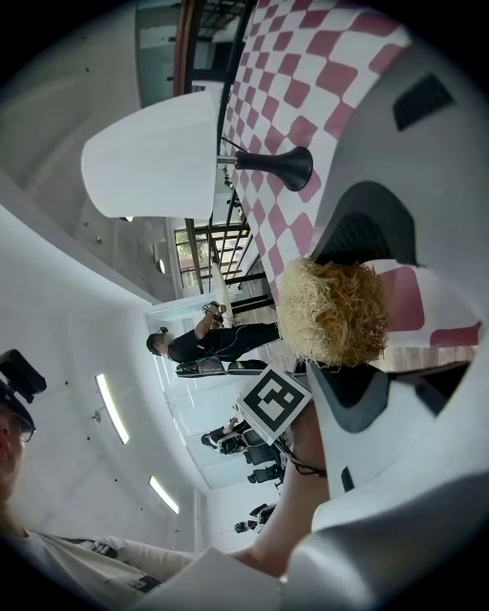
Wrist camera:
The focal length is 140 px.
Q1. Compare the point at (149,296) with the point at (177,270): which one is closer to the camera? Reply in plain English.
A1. The point at (149,296) is nearer.

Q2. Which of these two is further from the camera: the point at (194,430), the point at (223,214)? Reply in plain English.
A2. I'd go with the point at (223,214).

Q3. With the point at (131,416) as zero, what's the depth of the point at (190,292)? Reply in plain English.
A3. The gap is 383 centimeters.

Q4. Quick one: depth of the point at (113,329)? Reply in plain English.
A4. Approximately 268 centimeters.

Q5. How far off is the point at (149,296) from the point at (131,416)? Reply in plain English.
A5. About 289 centimeters, straight-line.

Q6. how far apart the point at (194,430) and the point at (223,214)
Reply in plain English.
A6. It comes to 821 centimeters.

